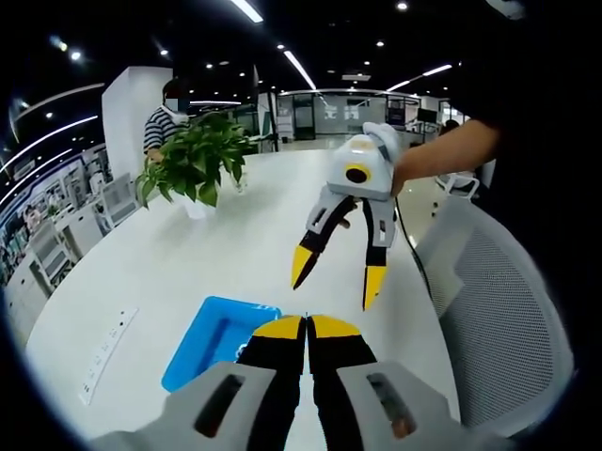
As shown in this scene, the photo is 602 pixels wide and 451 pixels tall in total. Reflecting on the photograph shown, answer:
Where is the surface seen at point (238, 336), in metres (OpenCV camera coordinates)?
(-0.101, 0.168, 0.257)

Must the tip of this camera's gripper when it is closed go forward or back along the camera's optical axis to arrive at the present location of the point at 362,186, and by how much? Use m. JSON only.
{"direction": "forward", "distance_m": 0.094}

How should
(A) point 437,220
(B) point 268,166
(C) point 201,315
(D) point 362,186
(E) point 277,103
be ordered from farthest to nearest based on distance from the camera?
1. (E) point 277,103
2. (B) point 268,166
3. (A) point 437,220
4. (C) point 201,315
5. (D) point 362,186

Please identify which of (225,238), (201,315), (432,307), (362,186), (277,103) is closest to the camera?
(362,186)

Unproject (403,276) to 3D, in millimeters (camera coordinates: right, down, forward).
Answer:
(191, 98, 344)

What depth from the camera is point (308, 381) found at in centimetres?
19.7

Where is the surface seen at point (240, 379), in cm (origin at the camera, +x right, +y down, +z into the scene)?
(-2.2, 5.1, 4.9)

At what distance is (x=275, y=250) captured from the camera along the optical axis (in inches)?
17.70

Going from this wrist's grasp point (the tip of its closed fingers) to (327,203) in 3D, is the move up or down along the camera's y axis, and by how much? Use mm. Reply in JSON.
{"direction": "up", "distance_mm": 87}

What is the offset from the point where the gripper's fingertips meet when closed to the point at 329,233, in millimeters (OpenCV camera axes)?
(26, -50, 125)

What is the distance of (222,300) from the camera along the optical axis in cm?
26.3

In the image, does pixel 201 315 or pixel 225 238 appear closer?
pixel 201 315

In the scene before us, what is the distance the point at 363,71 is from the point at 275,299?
232.40 inches

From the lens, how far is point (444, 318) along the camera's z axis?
261 mm

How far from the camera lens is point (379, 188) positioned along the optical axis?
20.3 cm

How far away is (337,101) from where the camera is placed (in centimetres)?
521.3

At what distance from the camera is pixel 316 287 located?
344 mm

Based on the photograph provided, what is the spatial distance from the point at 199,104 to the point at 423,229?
5624mm

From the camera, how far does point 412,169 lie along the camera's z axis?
0.863ft

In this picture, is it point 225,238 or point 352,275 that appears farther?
point 225,238

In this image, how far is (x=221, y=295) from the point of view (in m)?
0.334

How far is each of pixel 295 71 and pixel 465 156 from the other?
5568 mm

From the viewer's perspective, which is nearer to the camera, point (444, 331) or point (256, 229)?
point (444, 331)

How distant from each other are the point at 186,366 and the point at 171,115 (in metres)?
1.524

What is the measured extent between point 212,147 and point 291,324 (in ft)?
1.748

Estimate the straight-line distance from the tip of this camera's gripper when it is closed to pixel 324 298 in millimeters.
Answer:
218

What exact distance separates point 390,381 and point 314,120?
6542mm
